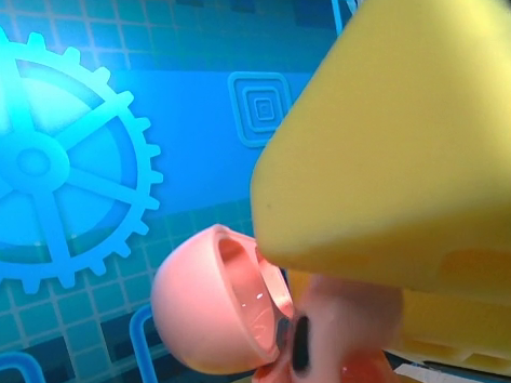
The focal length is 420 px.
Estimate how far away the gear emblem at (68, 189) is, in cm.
49.4
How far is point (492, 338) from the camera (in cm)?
7.0
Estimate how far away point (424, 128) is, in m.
0.037
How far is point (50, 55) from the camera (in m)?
0.479
